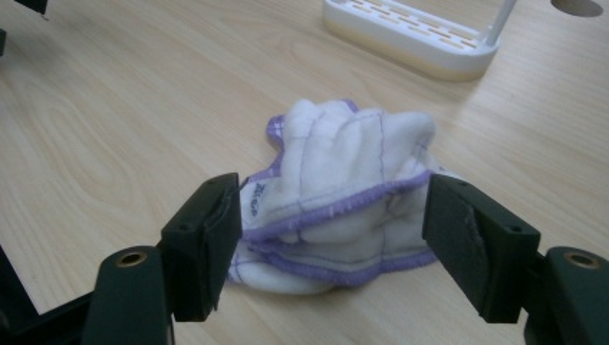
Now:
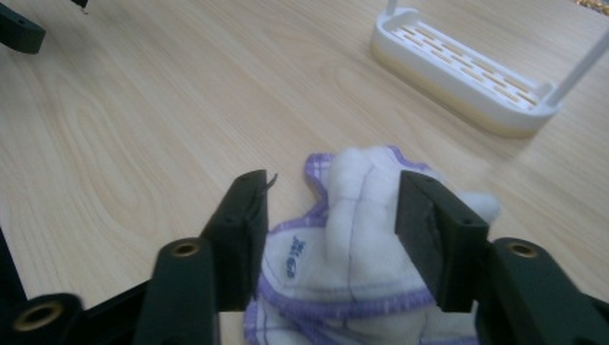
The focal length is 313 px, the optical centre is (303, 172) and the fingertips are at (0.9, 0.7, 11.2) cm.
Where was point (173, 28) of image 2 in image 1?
[134, 28]
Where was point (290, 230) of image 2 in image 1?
[255, 181]
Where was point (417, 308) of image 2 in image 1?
[359, 209]
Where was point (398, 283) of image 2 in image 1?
[341, 191]
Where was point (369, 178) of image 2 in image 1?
[319, 121]
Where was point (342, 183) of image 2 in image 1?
[293, 127]
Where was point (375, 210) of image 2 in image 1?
[323, 142]
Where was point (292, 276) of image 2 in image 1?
[255, 214]
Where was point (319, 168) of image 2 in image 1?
[280, 128]
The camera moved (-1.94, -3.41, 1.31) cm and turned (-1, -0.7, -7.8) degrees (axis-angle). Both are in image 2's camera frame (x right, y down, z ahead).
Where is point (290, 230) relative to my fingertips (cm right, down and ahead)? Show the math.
Same point in image 1: (255, 181)
Lens distortion: small
Without the rotation = (255, 181) rotated by (1, 0.7, 7.8) degrees = (258, 169)
Disparity in y = 169 - 230 = -61 px
Pixels from centre = 169 - 172 = -3 px
Depth = (focal length · move down - pixels from centre · move ahead) / disparity = (313 · (-3.41) - (-3) · 1.31) / (-61) = (-1067.33 - (-3.93)) / (-61) = -1063.4 / (-61) = 17.4 cm
Right of the camera = (x - centre x) · depth / focal length = (290 - 303) · 17.4 / 313 = -0.7 cm
Down from the camera = (y - centre y) · depth / focal length = (230 - 172) · 17.4 / 313 = 3.2 cm
From the fingertips = (right, down, depth) - fingertips = (-0.7, 3.2, 17.4) - (0.9, 0.7, 11.2) = (-1.6, 2.5, 6.2) cm
Would closing now pinch that exact spot? no
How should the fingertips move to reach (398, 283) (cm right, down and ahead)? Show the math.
Same point in image 1: (341, 191)
Lens distortion: small
Without the rotation = (341, 191) rotated by (1, 0.7, 7.8) degrees = (342, 191)
Disparity in y = 191 - 283 = -92 px
Pixels from centre = 191 - 172 = 19 px
Depth = (focal length · move down - pixels from centre · move ahead) / disparity = (313 · (-3.41) - 19 · 1.31) / (-92) = (-1067.33 - 24.89) / (-92) = -1092.22 / (-92) = 11.9 cm
Right of the camera = (x - centre x) · depth / focal length = (398 - 303) · 11.9 / 313 = 3.6 cm
Down from the camera = (y - centre y) · depth / focal length = (283 - 172) · 11.9 / 313 = 4.2 cm
From the fingertips = (right, down, depth) - fingertips = (3.6, 4.2, 11.9) - (0.9, 0.7, 11.2) = (2.7, 3.5, 0.7) cm
Would closing now pinch that exact spot? no
